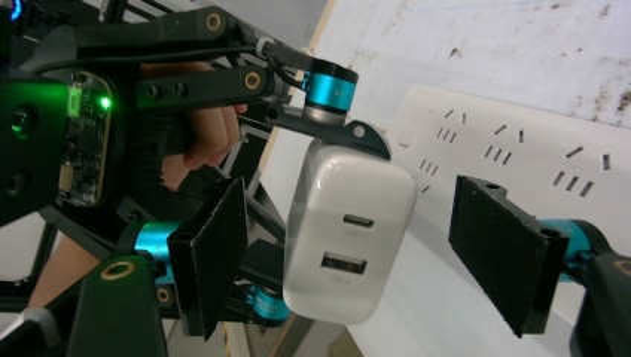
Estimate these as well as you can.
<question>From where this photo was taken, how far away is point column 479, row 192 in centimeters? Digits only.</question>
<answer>9.4</answer>
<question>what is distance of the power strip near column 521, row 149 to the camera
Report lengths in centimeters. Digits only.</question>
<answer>17.8</answer>
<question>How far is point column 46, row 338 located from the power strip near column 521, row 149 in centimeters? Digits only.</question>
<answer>20.8</answer>
